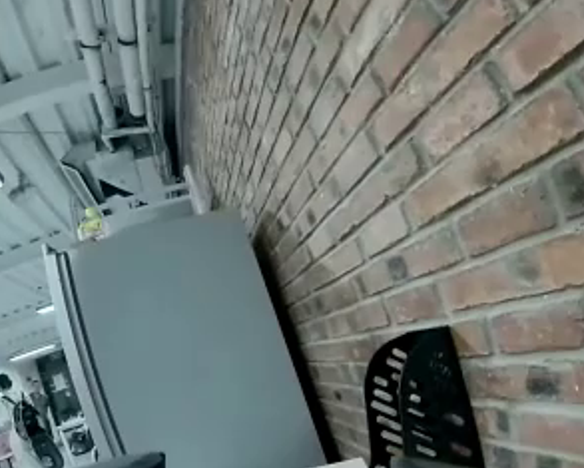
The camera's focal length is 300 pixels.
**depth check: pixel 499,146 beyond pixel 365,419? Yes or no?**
No

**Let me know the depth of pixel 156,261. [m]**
0.737 meters

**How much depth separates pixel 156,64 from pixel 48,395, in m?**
2.034 meters

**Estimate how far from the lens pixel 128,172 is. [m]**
2.028 meters

